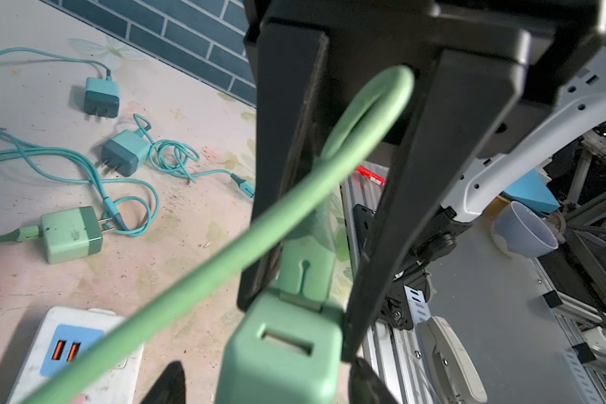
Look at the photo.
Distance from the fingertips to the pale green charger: 27.1 cm.
